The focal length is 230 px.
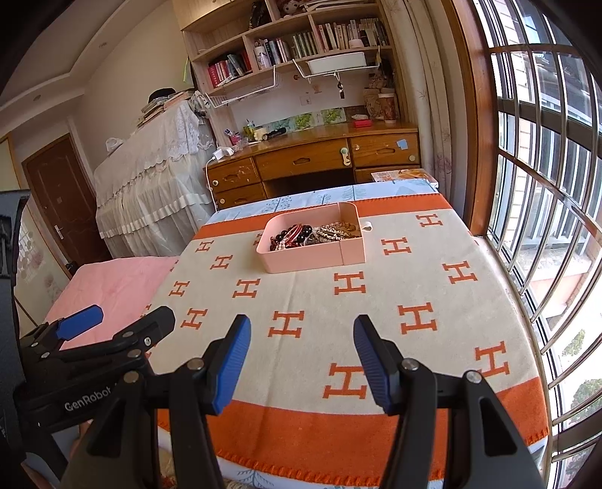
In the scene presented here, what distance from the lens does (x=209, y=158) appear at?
53.09 inches

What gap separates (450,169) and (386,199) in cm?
67.9

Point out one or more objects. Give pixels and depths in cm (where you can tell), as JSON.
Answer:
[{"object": "pink tray", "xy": [301, 261], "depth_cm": 37.6}, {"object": "barred window", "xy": [546, 188]}]

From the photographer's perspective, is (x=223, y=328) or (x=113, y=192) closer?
(x=223, y=328)

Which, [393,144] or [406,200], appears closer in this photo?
[406,200]

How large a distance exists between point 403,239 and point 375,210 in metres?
0.123

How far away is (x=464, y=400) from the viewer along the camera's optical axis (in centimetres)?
5.2

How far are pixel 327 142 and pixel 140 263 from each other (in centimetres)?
106.9

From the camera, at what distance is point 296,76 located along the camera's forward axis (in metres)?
1.189

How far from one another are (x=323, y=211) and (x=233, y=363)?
0.398m

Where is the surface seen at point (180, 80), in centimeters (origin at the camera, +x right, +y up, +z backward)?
(-88.9, 130.1, -111.6)

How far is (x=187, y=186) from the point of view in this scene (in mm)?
1245

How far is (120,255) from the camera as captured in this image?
1.795 m

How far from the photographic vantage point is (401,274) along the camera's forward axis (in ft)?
1.057

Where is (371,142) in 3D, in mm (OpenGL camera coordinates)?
(324, 544, -942)

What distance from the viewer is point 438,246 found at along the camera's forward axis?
0.343 meters

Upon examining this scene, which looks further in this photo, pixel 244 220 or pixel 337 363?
pixel 244 220

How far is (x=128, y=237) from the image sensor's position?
5.019 ft
